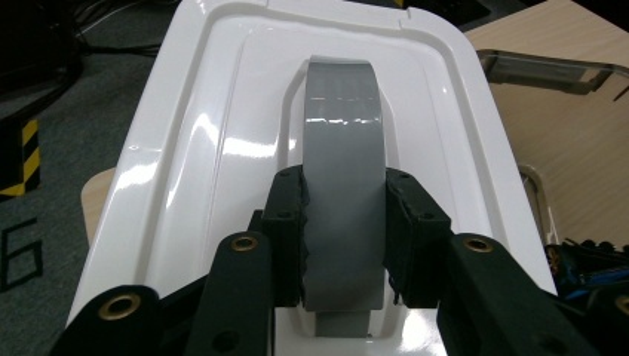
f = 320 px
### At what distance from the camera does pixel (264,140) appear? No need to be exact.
About 6 inches.

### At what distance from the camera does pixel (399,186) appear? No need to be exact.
About 4 inches.

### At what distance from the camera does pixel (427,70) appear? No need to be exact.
About 8 inches.

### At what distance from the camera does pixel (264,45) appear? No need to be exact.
About 8 inches.

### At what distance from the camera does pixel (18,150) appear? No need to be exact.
About 45 inches.

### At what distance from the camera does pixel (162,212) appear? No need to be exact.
About 5 inches.

